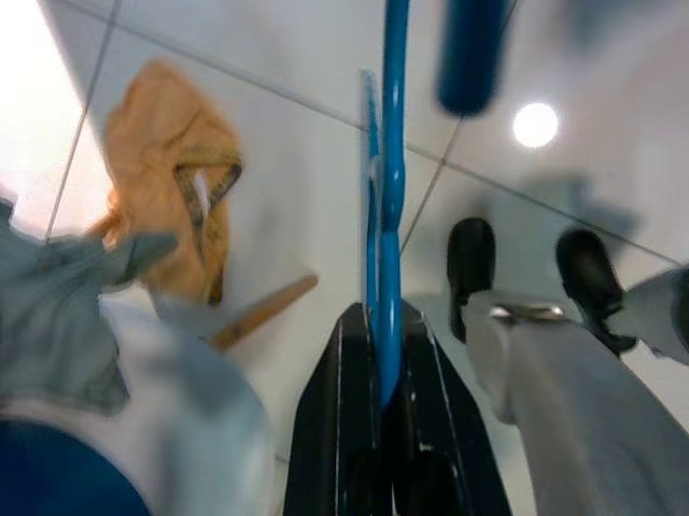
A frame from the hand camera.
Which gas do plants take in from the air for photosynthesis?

Plants take in carbon dioxide for photosynthesis.

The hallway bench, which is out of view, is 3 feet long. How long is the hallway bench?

3 feet

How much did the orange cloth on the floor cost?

I can't tell the cloth's price from a photo.

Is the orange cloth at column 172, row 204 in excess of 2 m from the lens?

nope

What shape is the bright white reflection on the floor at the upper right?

The bright reflection is round.

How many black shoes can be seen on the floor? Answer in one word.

Two

